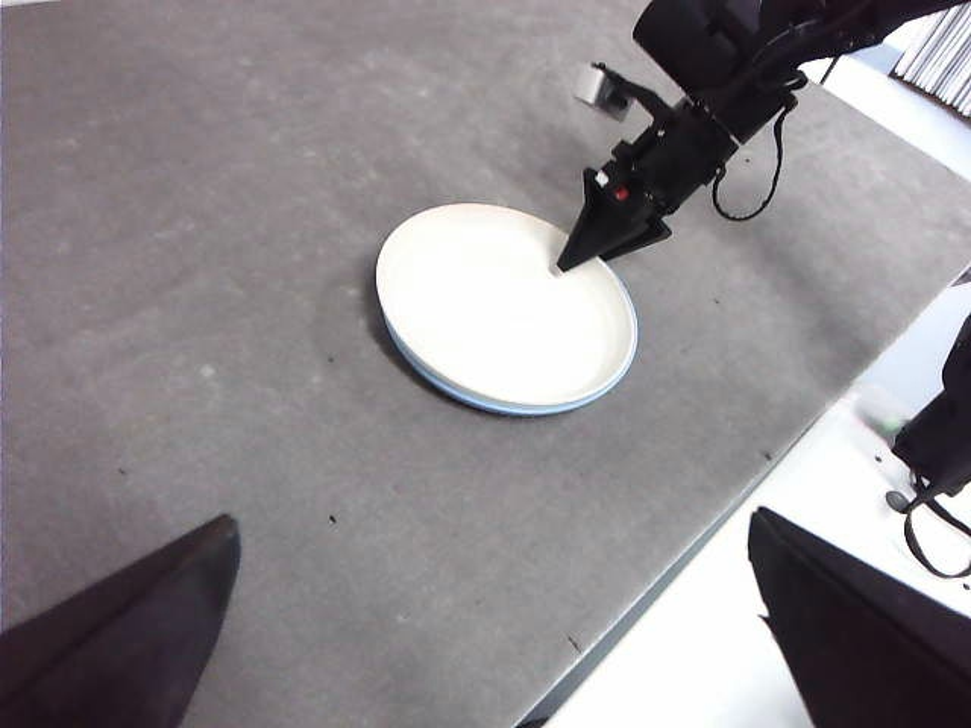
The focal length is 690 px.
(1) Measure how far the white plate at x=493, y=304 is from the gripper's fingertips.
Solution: 16.7in
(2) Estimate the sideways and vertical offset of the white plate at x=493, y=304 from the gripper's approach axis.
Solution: left 0.1in, down 2.9in
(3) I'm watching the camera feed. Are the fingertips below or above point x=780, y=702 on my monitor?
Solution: above
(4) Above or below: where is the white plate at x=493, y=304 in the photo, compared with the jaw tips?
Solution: above
